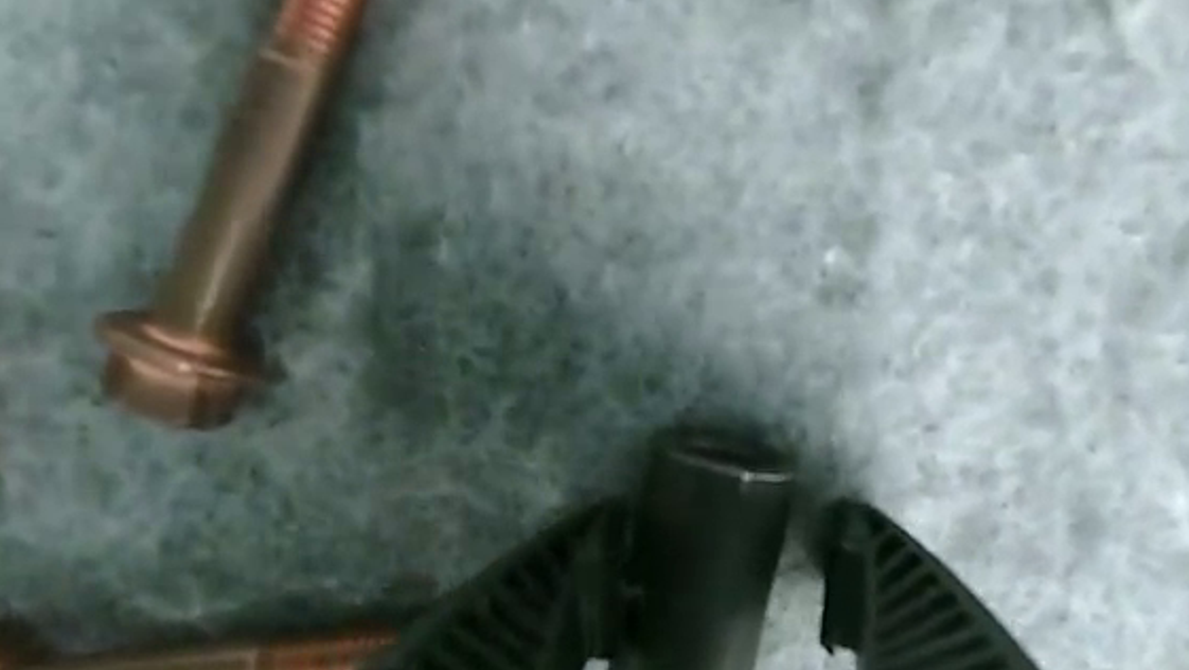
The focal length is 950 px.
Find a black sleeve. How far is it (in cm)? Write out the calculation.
Location: (698, 579)
Opposite edges: (623, 572), (768, 601)
Size in pixels = √((768 - 623)² + (601 - 572)²) = 148 px
True size ≈ 1.7 cm
Depth = focal length × true size / size in pixels = 950 × 1.7 / 148 = 10.9 cm
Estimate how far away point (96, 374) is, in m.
0.124
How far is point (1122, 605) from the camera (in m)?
0.115
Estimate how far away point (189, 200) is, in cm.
12.0
